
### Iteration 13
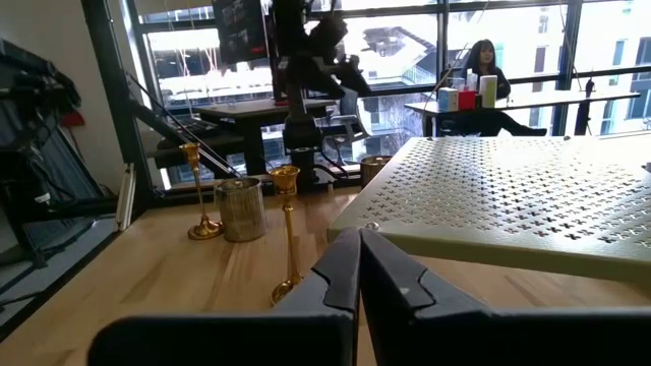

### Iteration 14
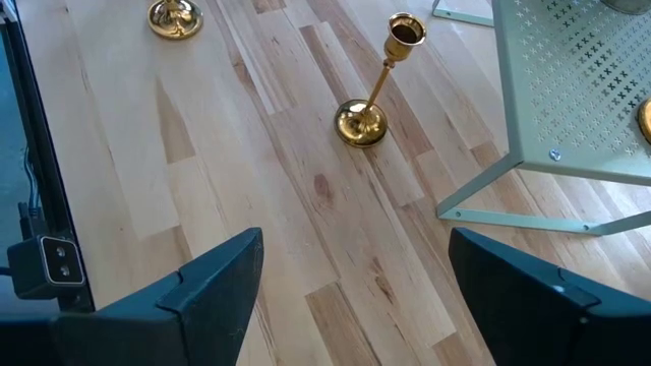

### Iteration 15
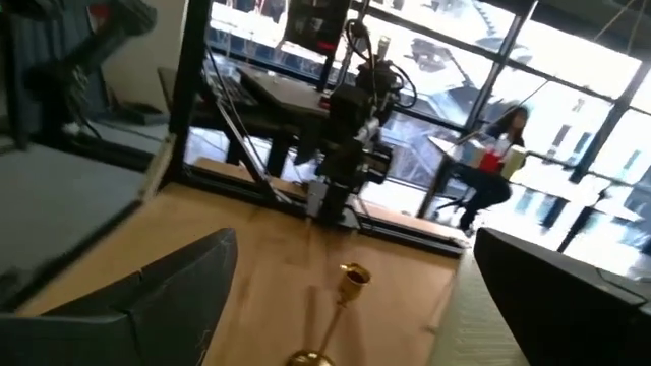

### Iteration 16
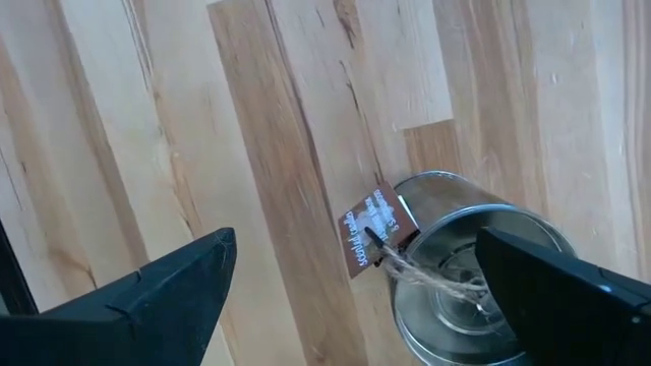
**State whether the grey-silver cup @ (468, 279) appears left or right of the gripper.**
right

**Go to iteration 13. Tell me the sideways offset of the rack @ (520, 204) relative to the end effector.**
129 mm to the right

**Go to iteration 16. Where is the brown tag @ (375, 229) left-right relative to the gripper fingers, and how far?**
9 mm to the right

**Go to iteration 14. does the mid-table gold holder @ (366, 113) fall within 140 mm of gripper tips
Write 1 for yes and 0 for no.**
0

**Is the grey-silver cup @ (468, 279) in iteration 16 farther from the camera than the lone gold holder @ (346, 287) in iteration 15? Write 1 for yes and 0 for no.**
0

